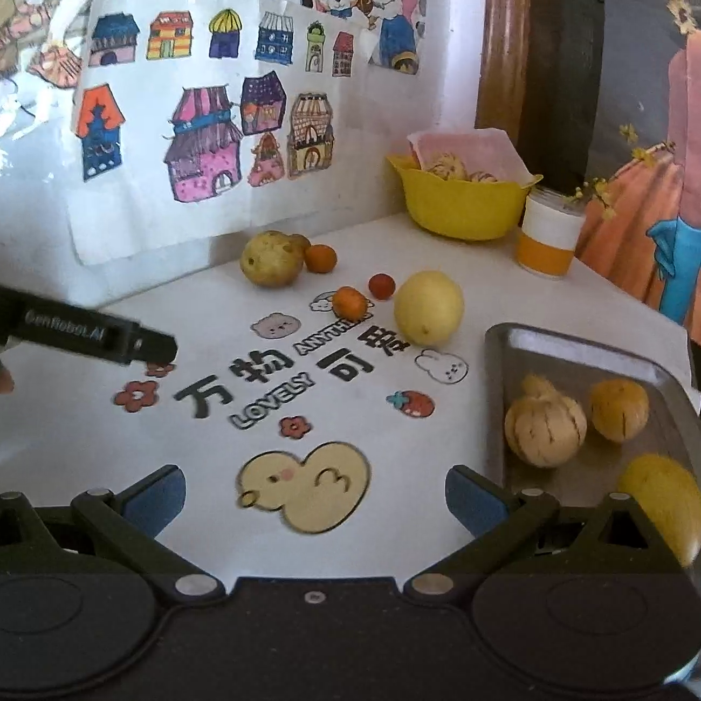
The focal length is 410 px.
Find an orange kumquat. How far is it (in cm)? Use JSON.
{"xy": [350, 301], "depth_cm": 32.3}
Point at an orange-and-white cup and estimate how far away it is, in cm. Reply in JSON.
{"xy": [548, 237], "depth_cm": 42.4}
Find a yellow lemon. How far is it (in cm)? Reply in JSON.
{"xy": [428, 307], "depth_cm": 28.3}
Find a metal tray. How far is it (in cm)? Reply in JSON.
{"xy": [504, 345], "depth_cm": 31.5}
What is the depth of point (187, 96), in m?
0.284
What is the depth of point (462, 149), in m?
0.473
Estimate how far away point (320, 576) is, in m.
0.164
